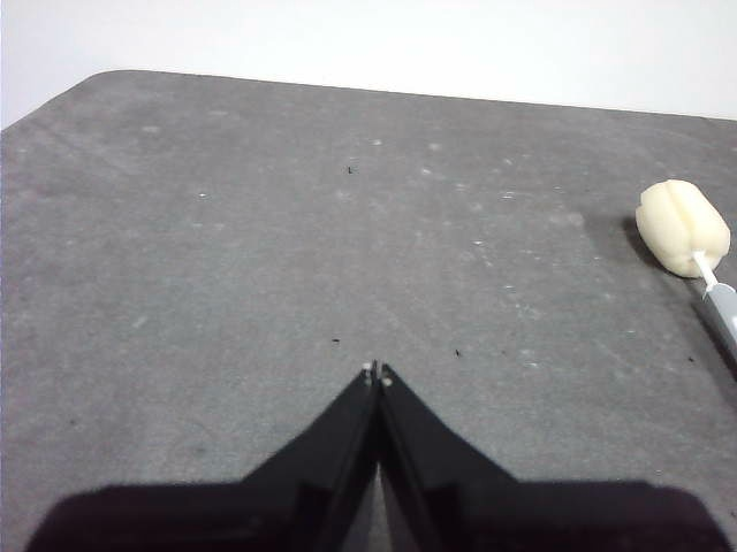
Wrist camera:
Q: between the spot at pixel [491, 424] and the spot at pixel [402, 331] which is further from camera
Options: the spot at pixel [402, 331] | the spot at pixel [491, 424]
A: the spot at pixel [402, 331]
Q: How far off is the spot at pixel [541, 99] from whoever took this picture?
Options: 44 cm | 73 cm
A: 73 cm
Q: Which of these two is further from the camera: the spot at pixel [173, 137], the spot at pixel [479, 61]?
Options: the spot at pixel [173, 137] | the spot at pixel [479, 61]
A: the spot at pixel [479, 61]
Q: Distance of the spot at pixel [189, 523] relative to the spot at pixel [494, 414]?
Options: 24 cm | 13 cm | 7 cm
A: 24 cm
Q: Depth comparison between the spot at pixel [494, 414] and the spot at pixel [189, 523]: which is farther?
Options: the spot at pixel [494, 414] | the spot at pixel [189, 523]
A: the spot at pixel [494, 414]
